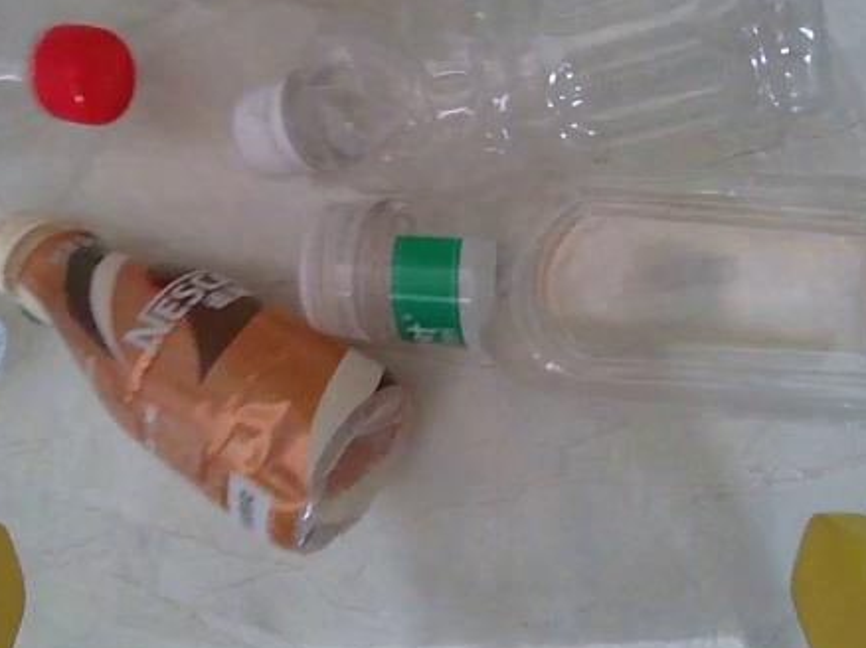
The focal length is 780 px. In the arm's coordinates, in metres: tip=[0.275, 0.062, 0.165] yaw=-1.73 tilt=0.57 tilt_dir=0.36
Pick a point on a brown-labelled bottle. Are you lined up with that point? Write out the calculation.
Brown-labelled bottle: at (204, 364)
Going straight down, the gripper lands at: (555, 393)
Offset right in the image ≈ -0.088 m
Offset up in the image ≈ 0.013 m
Image right, in the arm's axes = (cos(yaw), sin(yaw)) = (cos(-1.73), sin(-1.73)) = (-0.159, -0.987)
Image up, in the arm's axes = (-sin(yaw), cos(yaw)) = (0.987, -0.159)
Move = offset right × image right + offset up × image up = -0.088 × (-0.159, -0.987) + 0.013 × (0.987, -0.159) = (0.027, 0.085) m
New position = tip + move = (0.275, 0.062) + (0.027, 0.085) = (0.302, 0.147) m
Length of the move = √(0.027² + 0.085²) = 0.089 m
Lined up (within 0.02 m)? 0.089 ≥ 0.02, so no
